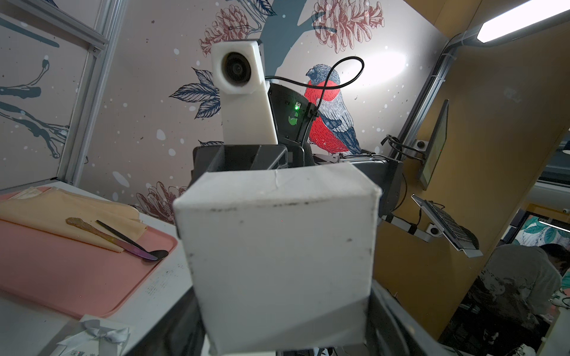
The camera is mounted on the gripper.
**Question:** What's the z-distance of pixel (170, 313) from the camera in cm?
**Answer:** 7.2

**Question:** Looking at this photo, what's the depth of pixel (500, 218) in cm?
**Answer:** 92.8

**Question:** Is pixel (375, 317) further back in the scene than pixel (378, 39)? Reply YES or NO.
**Answer:** NO.

